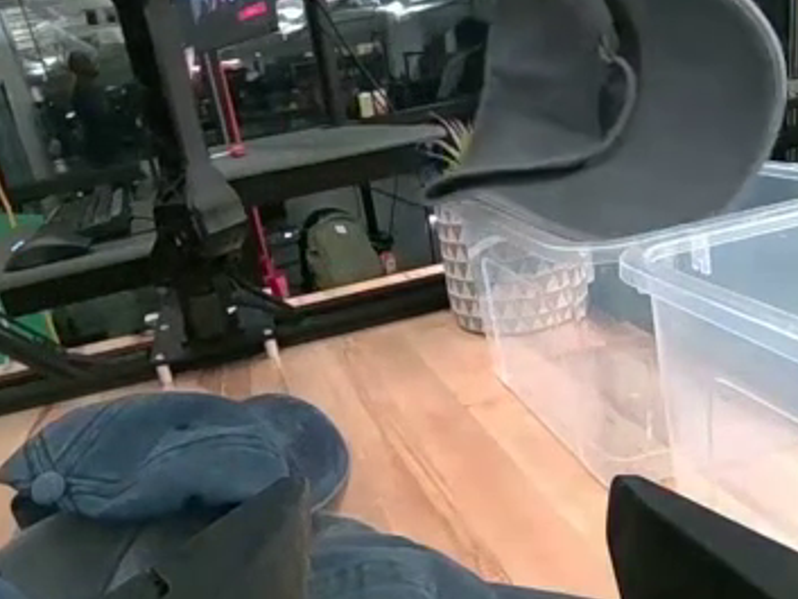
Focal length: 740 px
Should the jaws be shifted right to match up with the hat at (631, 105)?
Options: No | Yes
Yes
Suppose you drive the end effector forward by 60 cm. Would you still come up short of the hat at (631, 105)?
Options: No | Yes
No
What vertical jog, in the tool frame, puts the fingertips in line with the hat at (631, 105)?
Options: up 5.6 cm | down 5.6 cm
up 5.6 cm
